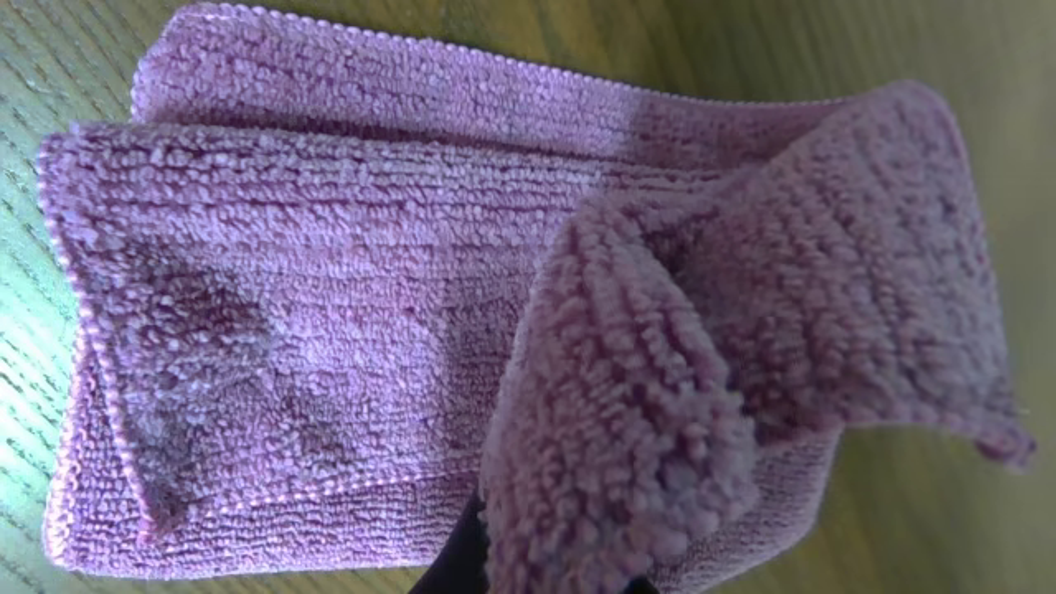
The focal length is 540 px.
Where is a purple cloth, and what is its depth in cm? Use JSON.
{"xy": [599, 281], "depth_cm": 8.7}
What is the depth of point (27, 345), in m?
0.11
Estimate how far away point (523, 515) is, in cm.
7.0
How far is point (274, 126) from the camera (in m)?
0.11
